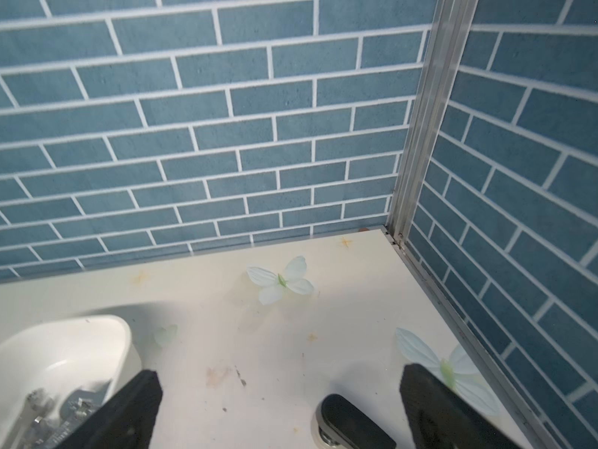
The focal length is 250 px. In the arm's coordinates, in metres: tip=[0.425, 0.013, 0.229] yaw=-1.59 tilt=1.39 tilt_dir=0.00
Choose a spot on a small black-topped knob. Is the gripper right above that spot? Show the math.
Small black-topped knob: pixel (350, 420)
Spot straight below the gripper: below the image
Offset right in the image ≈ 0.052 m
Offset up in the image ≈ 0.038 m
Image right, in the arm's axes = (cos(yaw), sin(yaw)) = (cos(-1.59), sin(-1.59)) = (-0.019, -1.000)
Image up, in the arm's axes = (-sin(yaw), cos(yaw)) = (1.000, -0.019)
Move = offset right × image right + offset up × image up = 0.052 × (-0.019, -1.000) + 0.038 × (1.000, -0.019) = (0.037, -0.053) m
Target = tip + move = (0.425, 0.013) + (0.037, -0.053) = (0.462, -0.040) m
Length of the move = √(0.037² + (-0.053)²) = 0.065 m
Lined up (within 0.02 m)? 0.065 ≥ 0.02, so no
